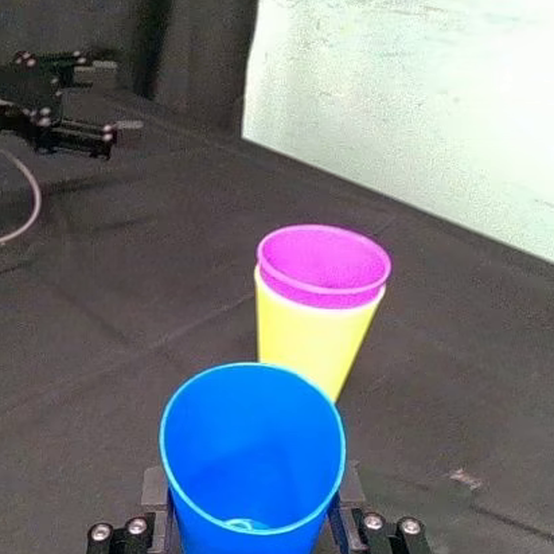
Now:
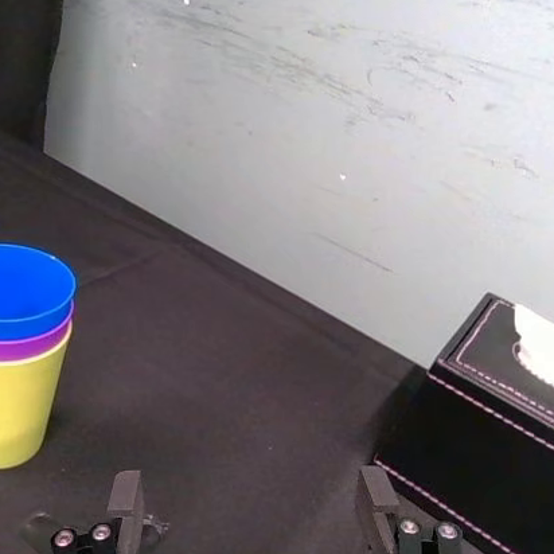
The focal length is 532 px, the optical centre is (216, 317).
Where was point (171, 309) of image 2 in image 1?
[420, 278]
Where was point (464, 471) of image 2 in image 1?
out of view
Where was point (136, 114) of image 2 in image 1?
[326, 98]
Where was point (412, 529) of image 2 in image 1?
on the gripper
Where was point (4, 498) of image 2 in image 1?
hidden
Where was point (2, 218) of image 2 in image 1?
[237, 202]
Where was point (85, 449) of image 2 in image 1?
[376, 407]
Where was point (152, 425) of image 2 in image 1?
[434, 386]
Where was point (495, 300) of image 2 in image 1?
out of view
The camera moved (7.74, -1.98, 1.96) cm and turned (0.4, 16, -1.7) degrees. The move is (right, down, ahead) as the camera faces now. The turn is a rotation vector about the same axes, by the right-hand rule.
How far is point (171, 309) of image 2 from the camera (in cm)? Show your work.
Match in image 1: (420, 278)
Lens distortion: small
Without the rotation = (420, 278) rotated by (-0.4, -16, 1.7) degrees = (263, 288)
Disparity in x = 263 - 171 = 92 px
Pixels from centre = 263 - 216 = 47 px
Depth = (focal length * move right - pixels from centre * move ahead) / disparity = (532 * 7.74 - 47 * 1.96) / 92 = (4117.68 - 92.12) / 92 = 4025.56 / 92 = 43.8 cm
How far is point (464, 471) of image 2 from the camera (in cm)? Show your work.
Match in image 1: out of view, so can't triangulate
Depth: about 29.4 cm
